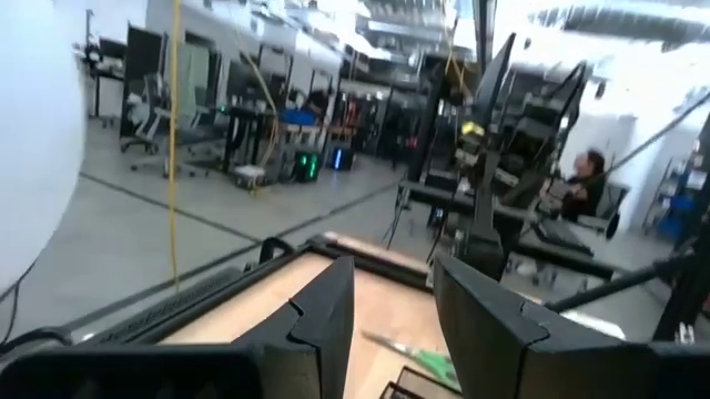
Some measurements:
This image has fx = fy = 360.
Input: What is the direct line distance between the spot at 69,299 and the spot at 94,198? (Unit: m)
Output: 1.6
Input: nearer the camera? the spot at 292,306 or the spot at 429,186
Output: spot at 292,306
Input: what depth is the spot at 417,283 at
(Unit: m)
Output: 0.8
